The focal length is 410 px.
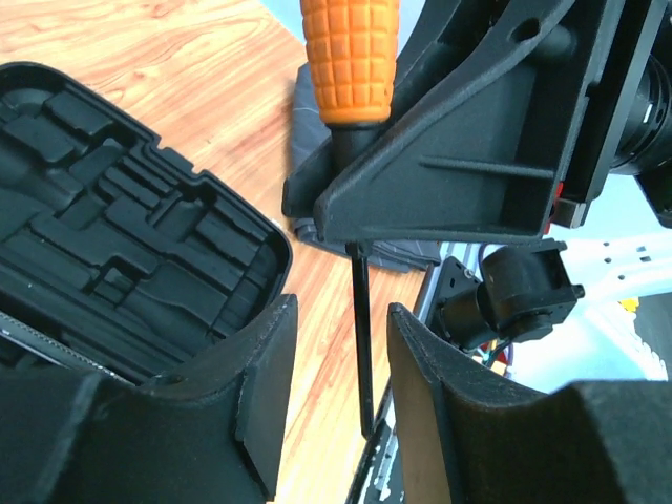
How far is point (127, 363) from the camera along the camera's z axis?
0.251 m

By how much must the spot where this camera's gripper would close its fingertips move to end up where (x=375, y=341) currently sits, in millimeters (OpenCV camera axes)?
(34, 68, 263)

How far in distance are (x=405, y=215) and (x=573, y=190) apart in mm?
66

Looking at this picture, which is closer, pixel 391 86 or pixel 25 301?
pixel 391 86

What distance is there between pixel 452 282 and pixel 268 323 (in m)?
0.429

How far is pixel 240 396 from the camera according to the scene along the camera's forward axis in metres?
0.063

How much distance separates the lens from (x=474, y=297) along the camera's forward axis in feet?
1.415

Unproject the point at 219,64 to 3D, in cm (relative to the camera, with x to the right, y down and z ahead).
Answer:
(-13.9, -21.7, 46.3)

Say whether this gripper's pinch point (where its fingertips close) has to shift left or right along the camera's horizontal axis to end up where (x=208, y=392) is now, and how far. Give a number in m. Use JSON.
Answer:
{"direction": "left", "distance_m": 0.020}

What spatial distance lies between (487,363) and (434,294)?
4.01 inches

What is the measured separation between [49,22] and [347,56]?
1.304 ft

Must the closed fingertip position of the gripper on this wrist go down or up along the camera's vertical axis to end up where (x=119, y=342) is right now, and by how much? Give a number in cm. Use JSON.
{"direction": "down", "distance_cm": 3.6}

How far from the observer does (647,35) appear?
4.87 inches

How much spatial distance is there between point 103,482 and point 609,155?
15.9 cm

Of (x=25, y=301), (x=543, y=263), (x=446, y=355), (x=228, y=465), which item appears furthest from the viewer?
(x=543, y=263)

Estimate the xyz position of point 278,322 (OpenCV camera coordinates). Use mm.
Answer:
(-17, 18, 112)

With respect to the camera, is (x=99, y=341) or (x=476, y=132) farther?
(x=99, y=341)

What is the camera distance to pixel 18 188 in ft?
0.894

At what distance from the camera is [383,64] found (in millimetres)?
105

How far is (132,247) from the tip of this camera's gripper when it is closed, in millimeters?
203

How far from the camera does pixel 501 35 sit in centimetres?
11.6

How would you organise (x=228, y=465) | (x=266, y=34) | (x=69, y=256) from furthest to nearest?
1. (x=266, y=34)
2. (x=69, y=256)
3. (x=228, y=465)

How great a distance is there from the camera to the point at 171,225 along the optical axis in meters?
0.324

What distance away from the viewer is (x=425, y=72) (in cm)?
13.9

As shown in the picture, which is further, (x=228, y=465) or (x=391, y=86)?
(x=391, y=86)

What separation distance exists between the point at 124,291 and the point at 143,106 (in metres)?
0.189

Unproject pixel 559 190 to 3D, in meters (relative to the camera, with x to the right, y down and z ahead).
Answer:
(0.075, -0.023, 0.142)
